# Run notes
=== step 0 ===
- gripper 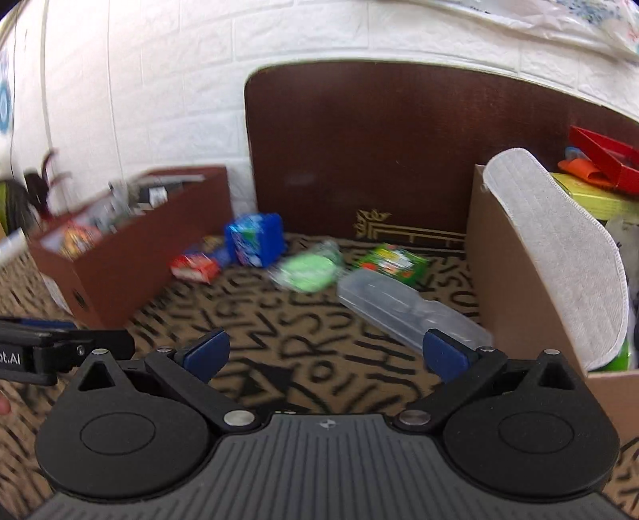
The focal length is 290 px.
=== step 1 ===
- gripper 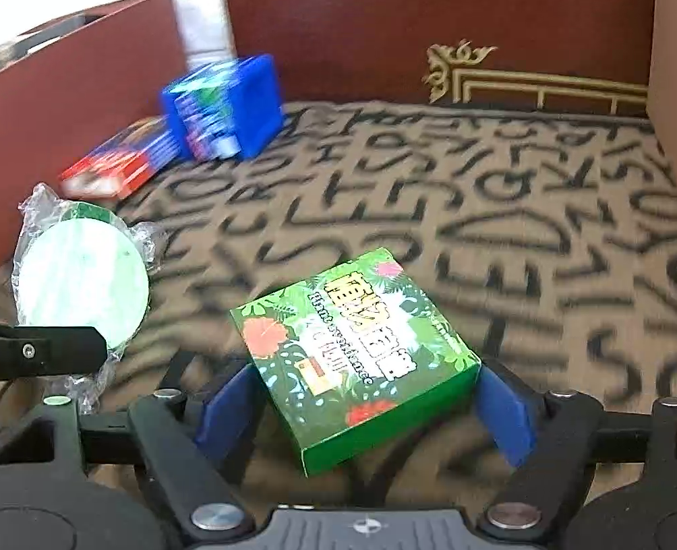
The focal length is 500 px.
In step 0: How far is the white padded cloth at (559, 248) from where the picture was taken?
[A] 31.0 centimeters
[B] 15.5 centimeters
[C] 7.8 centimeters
B
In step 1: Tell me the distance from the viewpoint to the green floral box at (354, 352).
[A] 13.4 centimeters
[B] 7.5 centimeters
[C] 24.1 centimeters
A
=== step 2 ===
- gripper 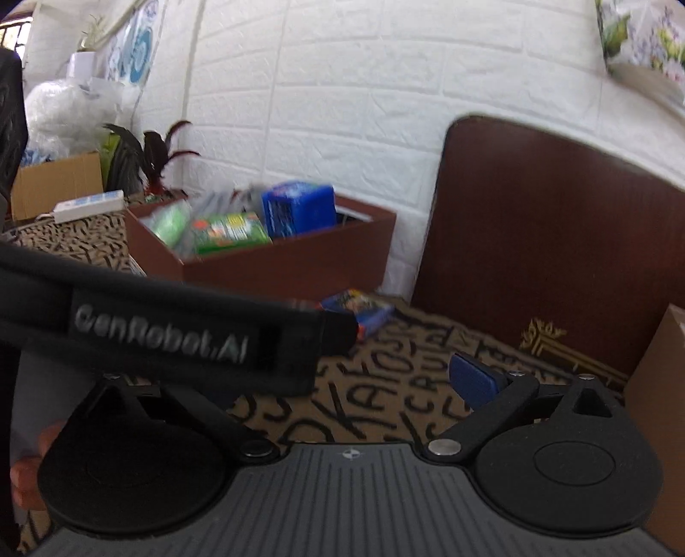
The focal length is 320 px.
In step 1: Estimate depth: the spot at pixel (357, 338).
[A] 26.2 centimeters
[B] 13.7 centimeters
B
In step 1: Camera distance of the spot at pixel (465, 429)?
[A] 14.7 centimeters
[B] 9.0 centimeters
A
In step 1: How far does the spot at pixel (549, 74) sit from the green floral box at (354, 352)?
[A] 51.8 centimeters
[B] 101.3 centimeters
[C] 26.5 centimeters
C
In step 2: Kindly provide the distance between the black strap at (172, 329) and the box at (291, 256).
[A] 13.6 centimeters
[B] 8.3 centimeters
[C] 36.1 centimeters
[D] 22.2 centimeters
D
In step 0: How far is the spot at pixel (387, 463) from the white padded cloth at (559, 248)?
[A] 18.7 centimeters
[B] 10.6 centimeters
A
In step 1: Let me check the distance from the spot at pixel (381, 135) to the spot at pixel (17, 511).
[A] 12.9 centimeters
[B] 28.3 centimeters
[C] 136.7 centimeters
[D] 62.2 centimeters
B
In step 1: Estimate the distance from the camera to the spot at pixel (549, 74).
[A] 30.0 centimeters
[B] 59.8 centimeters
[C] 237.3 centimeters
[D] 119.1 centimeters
A
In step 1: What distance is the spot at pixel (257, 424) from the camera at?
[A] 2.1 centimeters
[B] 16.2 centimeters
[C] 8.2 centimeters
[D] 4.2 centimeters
B
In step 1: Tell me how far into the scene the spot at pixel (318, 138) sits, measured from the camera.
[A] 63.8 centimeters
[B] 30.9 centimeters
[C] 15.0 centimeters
B
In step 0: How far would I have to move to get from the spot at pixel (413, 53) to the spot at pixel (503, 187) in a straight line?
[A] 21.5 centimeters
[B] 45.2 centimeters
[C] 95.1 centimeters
A
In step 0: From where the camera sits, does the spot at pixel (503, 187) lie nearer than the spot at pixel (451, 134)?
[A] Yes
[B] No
A
